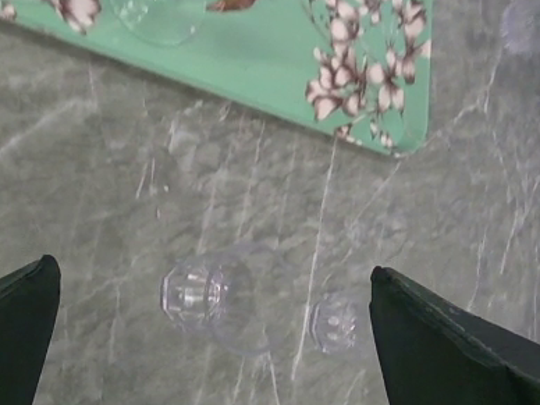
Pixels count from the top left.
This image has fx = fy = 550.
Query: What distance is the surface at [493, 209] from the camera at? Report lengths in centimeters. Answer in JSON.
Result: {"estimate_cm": 60.9}
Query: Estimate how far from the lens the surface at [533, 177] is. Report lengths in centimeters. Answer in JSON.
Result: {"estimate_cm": 67.4}
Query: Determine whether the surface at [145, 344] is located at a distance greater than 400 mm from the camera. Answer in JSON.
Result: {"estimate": false}
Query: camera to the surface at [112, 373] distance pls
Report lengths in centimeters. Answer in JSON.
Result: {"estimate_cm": 32.2}
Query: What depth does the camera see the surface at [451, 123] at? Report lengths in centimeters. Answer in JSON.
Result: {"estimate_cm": 57.3}
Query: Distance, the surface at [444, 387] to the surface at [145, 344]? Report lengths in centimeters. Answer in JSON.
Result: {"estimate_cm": 26.9}
